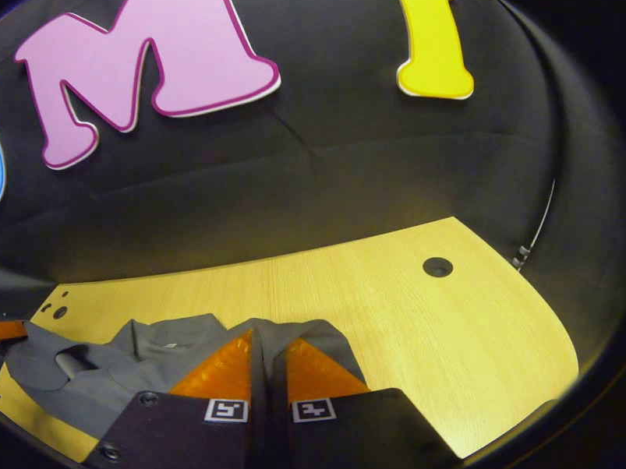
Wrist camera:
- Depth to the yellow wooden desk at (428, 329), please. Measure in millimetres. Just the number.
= 294
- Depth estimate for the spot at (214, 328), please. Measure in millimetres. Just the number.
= 325
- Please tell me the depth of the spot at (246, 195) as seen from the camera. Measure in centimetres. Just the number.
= 34.7
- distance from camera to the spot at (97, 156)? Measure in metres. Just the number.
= 0.225
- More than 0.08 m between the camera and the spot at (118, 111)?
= yes
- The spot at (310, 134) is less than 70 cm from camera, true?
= yes
